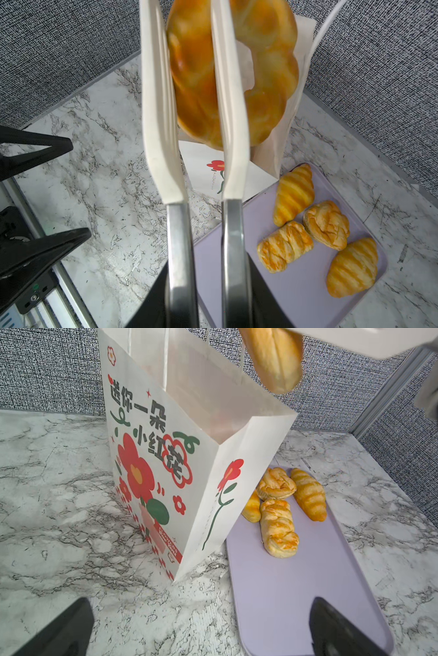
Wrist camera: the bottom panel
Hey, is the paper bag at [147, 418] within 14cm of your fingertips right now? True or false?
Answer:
False
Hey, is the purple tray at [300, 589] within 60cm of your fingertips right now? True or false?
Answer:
True
